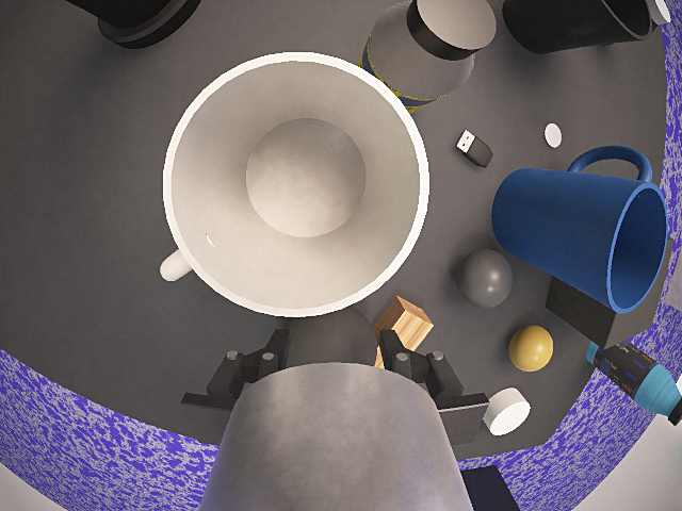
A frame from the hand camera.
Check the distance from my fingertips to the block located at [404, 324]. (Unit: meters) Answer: around 0.076 meters
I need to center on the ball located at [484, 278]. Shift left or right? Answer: right
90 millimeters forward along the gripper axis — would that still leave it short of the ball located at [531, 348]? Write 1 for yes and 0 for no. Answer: 0
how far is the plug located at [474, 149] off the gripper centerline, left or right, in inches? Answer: right 3.8 inches
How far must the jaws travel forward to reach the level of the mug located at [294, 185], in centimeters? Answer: around 7.2 centimeters
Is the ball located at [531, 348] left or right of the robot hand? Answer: right
